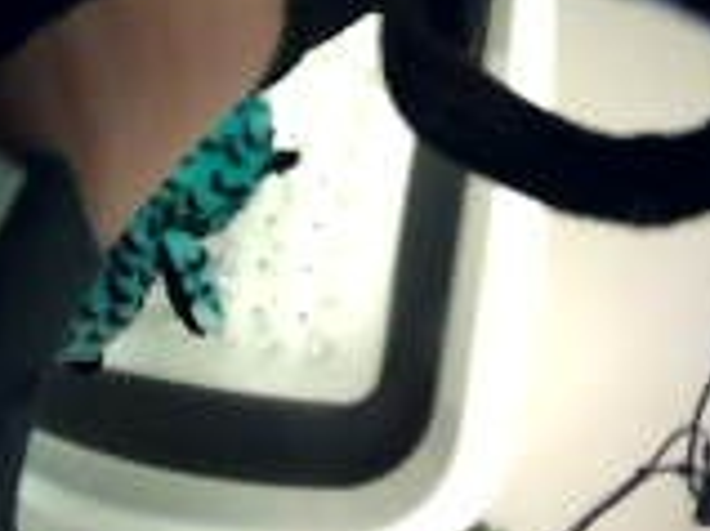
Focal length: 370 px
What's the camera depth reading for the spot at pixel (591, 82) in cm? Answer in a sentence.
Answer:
Relative to the camera, the spot at pixel (591, 82) sits at a depth of 23.9 centimeters.
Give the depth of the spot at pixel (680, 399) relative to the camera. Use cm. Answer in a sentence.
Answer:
The spot at pixel (680, 399) has a depth from the camera of 22.5 centimeters.
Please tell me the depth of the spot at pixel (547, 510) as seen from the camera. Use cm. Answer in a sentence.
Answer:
In this image, the depth of the spot at pixel (547, 510) is roughly 21.7 centimeters.
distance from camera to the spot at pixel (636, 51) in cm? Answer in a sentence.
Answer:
The distance from the camera to the spot at pixel (636, 51) is 24.2 centimeters.
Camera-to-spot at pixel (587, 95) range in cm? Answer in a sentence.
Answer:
The picture puts the spot at pixel (587, 95) at a depth of 23.8 centimeters.
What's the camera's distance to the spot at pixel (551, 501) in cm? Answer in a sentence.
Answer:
Measured from the camera, the spot at pixel (551, 501) is 21.8 centimeters away.
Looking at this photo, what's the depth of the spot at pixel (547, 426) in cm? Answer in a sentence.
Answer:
The distance between the lens and the spot at pixel (547, 426) is 22.2 centimeters.
